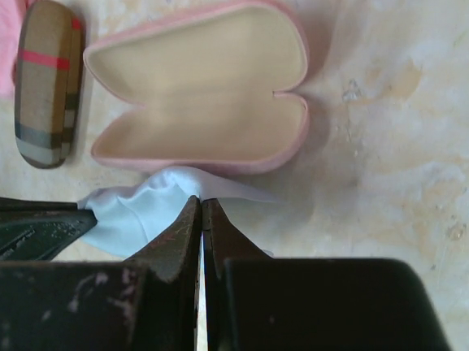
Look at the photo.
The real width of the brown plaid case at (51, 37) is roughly 59 mm.
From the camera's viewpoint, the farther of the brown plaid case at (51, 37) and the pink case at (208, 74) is the brown plaid case.
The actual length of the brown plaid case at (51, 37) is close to 153 mm.
